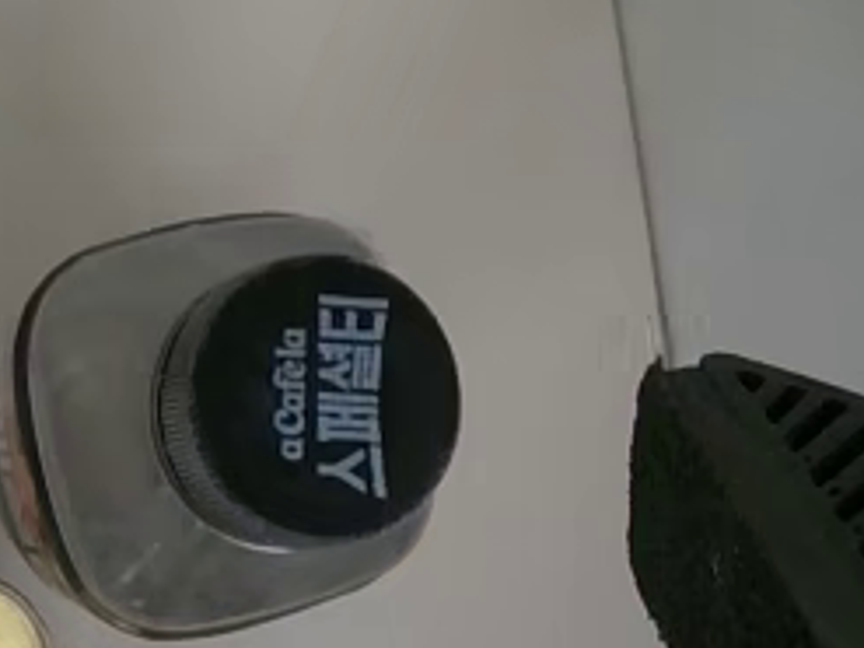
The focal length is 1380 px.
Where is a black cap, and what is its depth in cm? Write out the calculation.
Pixel: (306, 401)
Edges: (159, 422), (457, 379)
Apparent span = sqrt((457 - 159)**2 + (422 - 379)**2) = 301 px
Actual span ~ 4.1 cm
Distance from the camera = focal length * actual span / apparent span = 1380 * 4.1 / 301 = 18.8 cm
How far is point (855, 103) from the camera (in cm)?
31.3
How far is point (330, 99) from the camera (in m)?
0.367
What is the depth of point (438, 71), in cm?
37.7
